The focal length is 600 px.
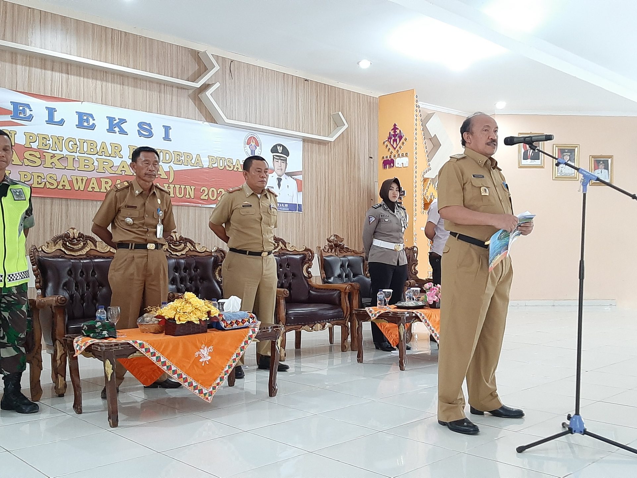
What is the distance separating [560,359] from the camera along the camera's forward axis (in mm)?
5090

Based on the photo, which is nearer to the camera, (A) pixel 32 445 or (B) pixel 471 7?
(A) pixel 32 445

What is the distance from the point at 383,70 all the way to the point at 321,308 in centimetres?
339

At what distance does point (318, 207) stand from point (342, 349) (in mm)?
2285

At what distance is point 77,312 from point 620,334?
5686 mm

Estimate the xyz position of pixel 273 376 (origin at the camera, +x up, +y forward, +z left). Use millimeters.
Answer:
(-884, 3841, 288)

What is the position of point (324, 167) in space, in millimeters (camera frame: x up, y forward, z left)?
(887, 7457, -74)

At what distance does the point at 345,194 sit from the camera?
25.3 feet

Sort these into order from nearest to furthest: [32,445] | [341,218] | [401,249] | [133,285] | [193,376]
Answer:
1. [32,445]
2. [193,376]
3. [133,285]
4. [401,249]
5. [341,218]

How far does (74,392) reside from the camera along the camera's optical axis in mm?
3496

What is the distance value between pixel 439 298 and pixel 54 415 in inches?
117

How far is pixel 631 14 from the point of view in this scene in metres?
7.22

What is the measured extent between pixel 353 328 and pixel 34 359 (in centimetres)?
270

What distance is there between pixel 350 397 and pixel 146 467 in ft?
5.10

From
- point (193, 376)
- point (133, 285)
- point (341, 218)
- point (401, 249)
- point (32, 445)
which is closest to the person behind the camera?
point (32, 445)

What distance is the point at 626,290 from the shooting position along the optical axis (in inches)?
379

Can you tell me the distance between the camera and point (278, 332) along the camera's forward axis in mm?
3925

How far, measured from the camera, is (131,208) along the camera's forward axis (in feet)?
13.4

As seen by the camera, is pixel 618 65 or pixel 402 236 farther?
pixel 618 65

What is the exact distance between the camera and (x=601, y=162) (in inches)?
381

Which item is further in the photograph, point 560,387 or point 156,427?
point 560,387

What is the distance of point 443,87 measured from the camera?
8.10 metres

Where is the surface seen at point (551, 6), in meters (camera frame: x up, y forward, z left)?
(2.61, 6.68, -2.62)
